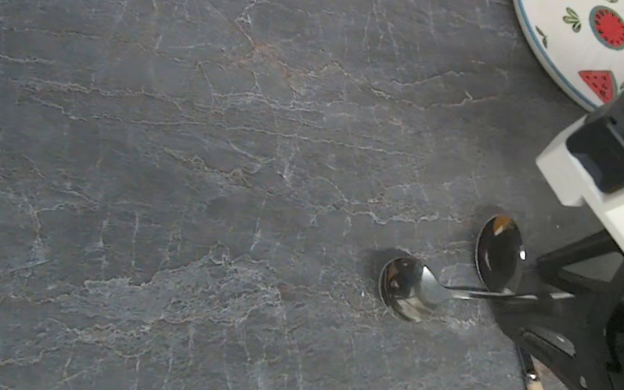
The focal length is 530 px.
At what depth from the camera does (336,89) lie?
1.129 ft

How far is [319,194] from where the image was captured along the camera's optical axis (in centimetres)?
32.0

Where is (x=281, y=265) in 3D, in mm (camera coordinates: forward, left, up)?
(303, 16, -36)

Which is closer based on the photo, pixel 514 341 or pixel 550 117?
pixel 514 341

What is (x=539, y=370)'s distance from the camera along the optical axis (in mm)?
321

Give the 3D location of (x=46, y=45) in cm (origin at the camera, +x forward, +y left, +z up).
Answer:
(30.9, 14.7, 7.9)

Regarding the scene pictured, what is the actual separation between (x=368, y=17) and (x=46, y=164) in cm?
21.9

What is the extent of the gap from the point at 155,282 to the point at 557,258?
0.776 ft

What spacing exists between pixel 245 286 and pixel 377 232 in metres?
0.08

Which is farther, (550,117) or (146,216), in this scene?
(550,117)

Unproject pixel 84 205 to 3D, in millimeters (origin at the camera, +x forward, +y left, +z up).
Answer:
(289, 116, -4)

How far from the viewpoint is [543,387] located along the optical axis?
31.7 centimetres

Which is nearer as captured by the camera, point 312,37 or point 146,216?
point 146,216

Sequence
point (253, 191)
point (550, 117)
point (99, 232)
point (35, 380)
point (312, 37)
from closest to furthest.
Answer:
point (35, 380) < point (99, 232) < point (253, 191) < point (312, 37) < point (550, 117)

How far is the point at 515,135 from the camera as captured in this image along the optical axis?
1.208 ft

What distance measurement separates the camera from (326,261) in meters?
0.31

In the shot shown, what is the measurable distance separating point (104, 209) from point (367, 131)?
159mm

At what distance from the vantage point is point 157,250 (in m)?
0.29

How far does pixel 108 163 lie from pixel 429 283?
191mm

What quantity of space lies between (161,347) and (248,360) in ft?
0.14

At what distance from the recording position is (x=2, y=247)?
10.85 inches

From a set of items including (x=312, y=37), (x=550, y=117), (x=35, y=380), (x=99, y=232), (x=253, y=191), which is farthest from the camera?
(x=550, y=117)

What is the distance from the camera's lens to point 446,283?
1.060 ft
